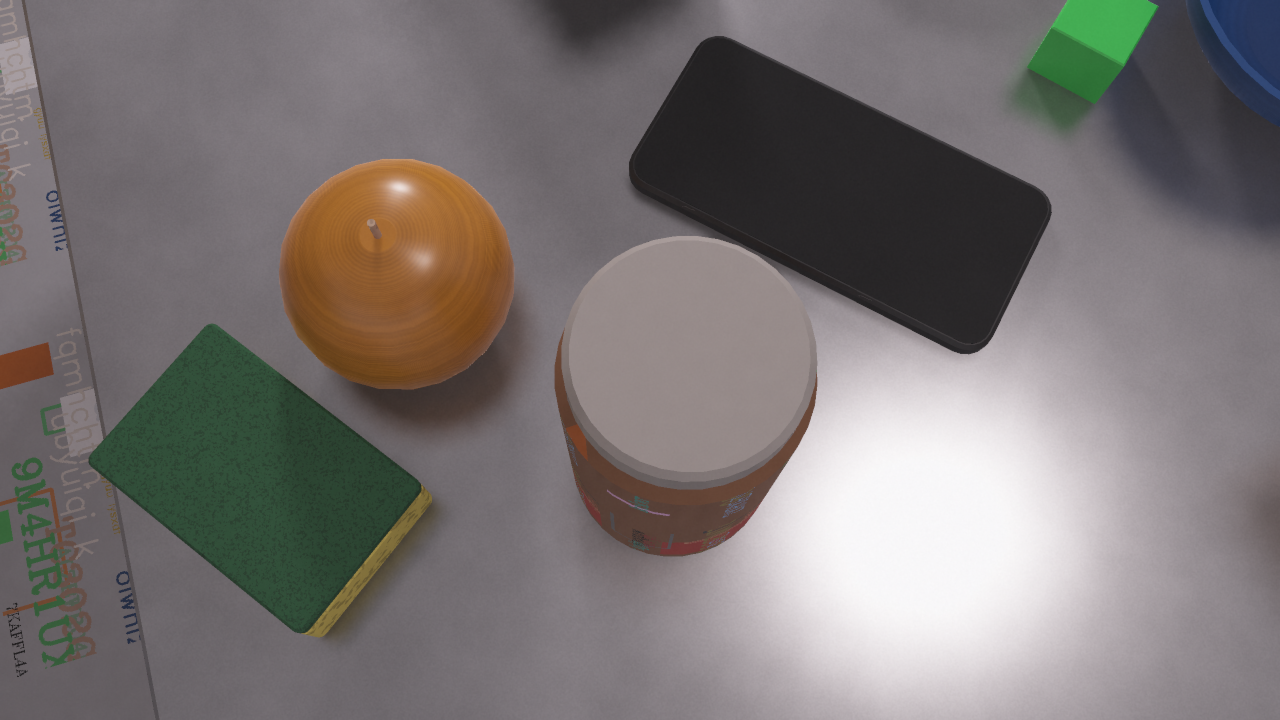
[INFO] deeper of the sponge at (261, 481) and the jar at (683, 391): The sponge
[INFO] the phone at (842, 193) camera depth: 448 mm
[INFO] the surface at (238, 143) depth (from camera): 460 mm
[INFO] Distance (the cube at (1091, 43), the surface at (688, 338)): 238 mm
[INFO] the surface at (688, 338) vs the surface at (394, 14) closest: The surface at (688, 338)
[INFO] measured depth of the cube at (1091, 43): 442 mm
